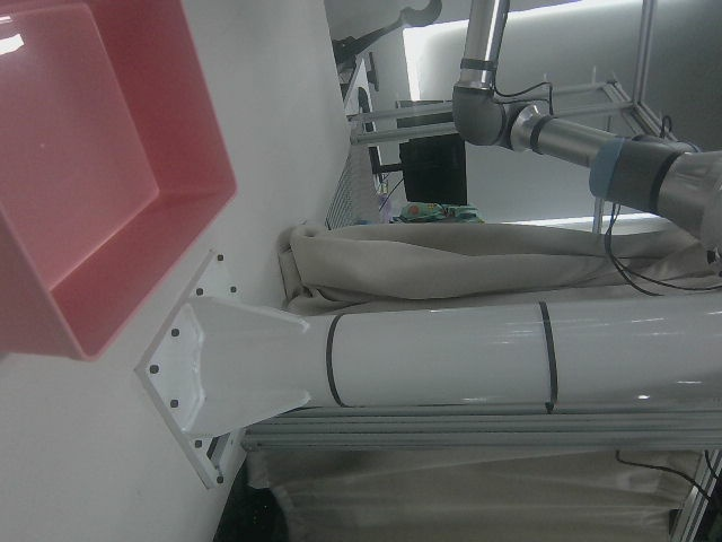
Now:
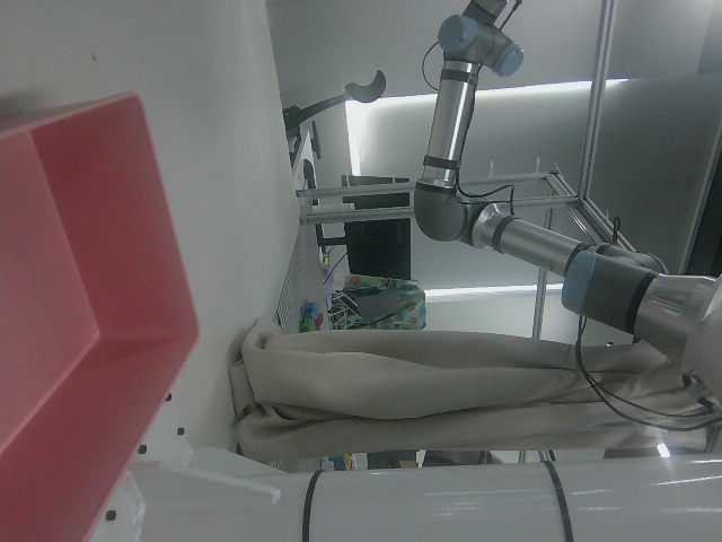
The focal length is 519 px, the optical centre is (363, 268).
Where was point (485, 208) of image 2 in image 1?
[524, 109]
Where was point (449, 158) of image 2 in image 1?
[485, 59]
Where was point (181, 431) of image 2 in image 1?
[233, 289]
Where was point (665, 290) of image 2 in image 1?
[686, 166]
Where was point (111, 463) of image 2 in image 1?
[165, 261]
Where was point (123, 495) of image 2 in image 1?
[184, 320]
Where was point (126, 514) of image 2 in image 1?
[188, 337]
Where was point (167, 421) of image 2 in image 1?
[220, 276]
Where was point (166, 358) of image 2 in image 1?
[209, 204]
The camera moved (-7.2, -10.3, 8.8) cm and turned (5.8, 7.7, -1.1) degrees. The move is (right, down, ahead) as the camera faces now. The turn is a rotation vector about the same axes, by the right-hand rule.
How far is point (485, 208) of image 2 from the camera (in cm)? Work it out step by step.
In image 1: (524, 109)
Lens distortion: small
Without the rotation = (524, 109) rotated by (-5.8, -7.7, 1.1) degrees = (450, 171)
Disparity in y = 171 - 208 = -37 px
Pixels from centre = 171 - 268 = -97 px
Depth = (focal length * move down - pixels from centre * move ahead) / disparity = (519 * (-10.3) - (-97) * 8.8) / (-37) = (-5345.7 - (-853.6)) / (-37) = -4492.1 / (-37) = 121.4 cm
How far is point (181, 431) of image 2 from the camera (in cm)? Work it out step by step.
In image 1: (233, 289)
Lens distortion: small
Without the rotation = (233, 289) rotated by (-5.8, -7.7, 1.1) degrees = (153, 341)
Disparity in y = 341 - 431 = -90 px
Pixels from centre = 341 - 268 = 73 px
Depth = (focal length * move down - pixels from centre * move ahead) / disparity = (519 * (-10.3) - 73 * 8.8) / (-90) = (-5345.7 - 642.4) / (-90) = -5988.1 / (-90) = 66.5 cm
